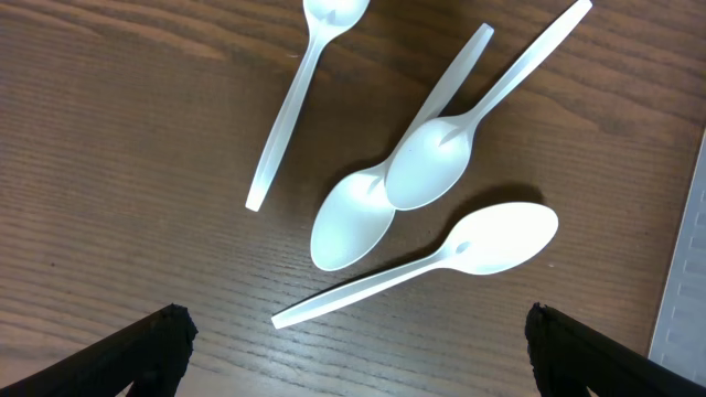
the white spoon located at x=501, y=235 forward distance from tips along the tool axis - 10 cm
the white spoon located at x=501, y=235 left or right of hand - Right
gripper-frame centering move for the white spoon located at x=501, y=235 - Right 8 cm / down 3 cm
